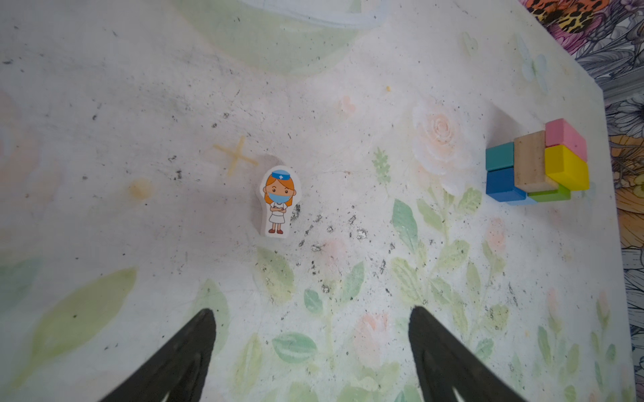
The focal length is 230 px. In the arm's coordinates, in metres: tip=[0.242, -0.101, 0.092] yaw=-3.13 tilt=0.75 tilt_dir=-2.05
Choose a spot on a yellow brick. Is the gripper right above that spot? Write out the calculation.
Yellow brick: pixel (567, 169)
Going straight down, the gripper lands at: (266, 286)
Gap right in the picture ≈ 0.295 m
Gap up in the picture ≈ 0.098 m
Picture right, in the arm's axes = (cos(yaw), sin(yaw)) = (cos(-3.13), sin(-3.13)) = (-1.000, -0.012)
Picture up, in the arm's axes = (-sin(yaw), cos(yaw)) = (0.012, -1.000)
Move = gap right × picture right + gap up × picture up = 0.295 × (-1.000, -0.012) + 0.098 × (0.012, -1.000) = (-0.294, -0.102) m
New position = tip + move = (0.242, -0.101) + (-0.294, -0.102) = (-0.052, -0.203) m
Length of the move = √((-0.294)² + (-0.102)²) = 0.311 m
Lined up (within 0.02 m)? 0.311 ≥ 0.02, so no
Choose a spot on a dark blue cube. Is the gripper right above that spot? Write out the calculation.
Dark blue cube: pixel (501, 190)
Going straight down, the gripper lands at: (266, 286)
Gap right in the picture ≈ 0.288 m
Gap up in the picture ≈ 0.087 m
Picture right, in the arm's axes = (cos(yaw), sin(yaw)) = (cos(-3.13), sin(-3.13)) = (-1.000, -0.012)
Picture up, in the arm's axes = (-sin(yaw), cos(yaw)) = (0.012, -1.000)
Move = gap right × picture right + gap up × picture up = 0.288 × (-1.000, -0.012) + 0.087 × (0.012, -1.000) = (-0.287, -0.090) m
New position = tip + move = (0.242, -0.101) + (-0.287, -0.090) = (-0.045, -0.191) m
Length of the move = √((-0.287)² + (-0.090)²) = 0.301 m
Lined up (within 0.02 m)? 0.301 ≥ 0.02, so no
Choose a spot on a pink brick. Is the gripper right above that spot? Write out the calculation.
Pink brick: pixel (562, 134)
Going straight down, the gripper lands at: (266, 286)
Gap right in the picture ≈ 0.299 m
Gap up in the picture ≈ 0.135 m
Picture right, in the arm's axes = (cos(yaw), sin(yaw)) = (cos(-3.13), sin(-3.13)) = (-1.000, -0.012)
Picture up, in the arm's axes = (-sin(yaw), cos(yaw)) = (0.012, -1.000)
Move = gap right × picture right + gap up × picture up = 0.299 × (-1.000, -0.012) + 0.135 × (0.012, -1.000) = (-0.297, -0.139) m
New position = tip + move = (0.242, -0.101) + (-0.297, -0.139) = (-0.055, -0.240) m
Length of the move = √((-0.297)² + (-0.139)²) = 0.328 m
Lined up (within 0.02 m)? 0.328 ≥ 0.02, so no
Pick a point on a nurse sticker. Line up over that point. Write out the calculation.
Nurse sticker: pixel (278, 193)
Going straight down, the gripper lands at: (266, 286)
Gap right in the picture ≈ 0.003 m
Gap up in the picture ≈ 0.063 m
Picture right, in the arm's axes = (cos(yaw), sin(yaw)) = (cos(-3.13), sin(-3.13)) = (-1.000, -0.012)
Picture up, in the arm's axes = (-sin(yaw), cos(yaw)) = (0.012, -1.000)
Move = gap right × picture right + gap up × picture up = 0.003 × (-1.000, -0.012) + 0.063 × (0.012, -1.000) = (-0.002, -0.063) m
New position = tip + move = (0.242, -0.101) + (-0.002, -0.063) = (0.240, -0.164) m
Length of the move = √((-0.002)² + (-0.063)²) = 0.063 m
Already lined up (within 0.02 m)? 0.063 ≥ 0.02, so no
